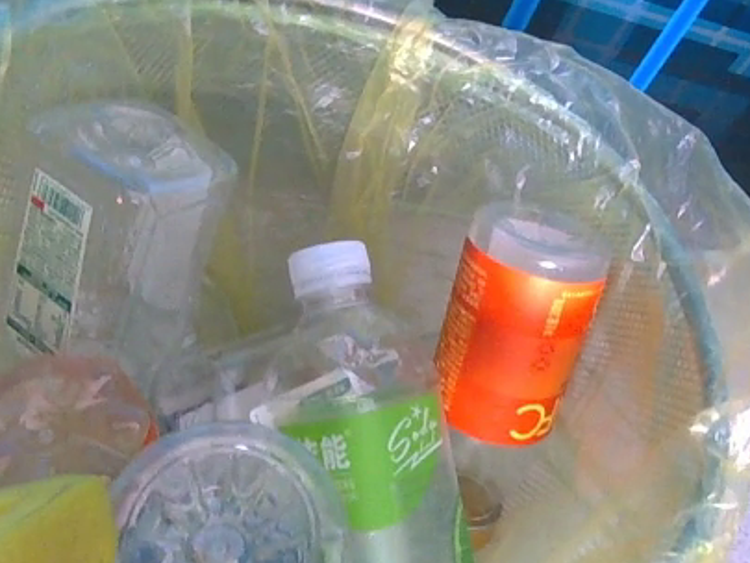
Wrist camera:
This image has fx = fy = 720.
If the white cap at (330, 265) is dragged toward the orange-labelled bottle at (532, 275), which side of the white cap at (330, 265) trails, left or right?
(A) left (B) right
(A)
Would the orange-labelled bottle at (532, 275) appear on the right or left if this photo were shown mirrored?
(A) right (B) left
(B)
Which of the gripper's sides, left or right, faces away from the white cap at (330, 265) from the wrist camera's view?
(A) right (B) left
(A)
